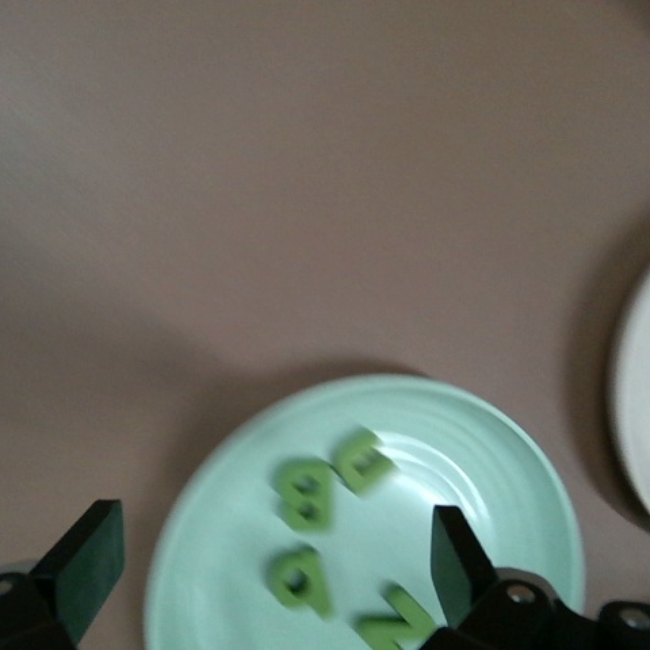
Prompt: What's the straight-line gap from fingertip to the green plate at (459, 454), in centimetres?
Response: 12.1 centimeters away.

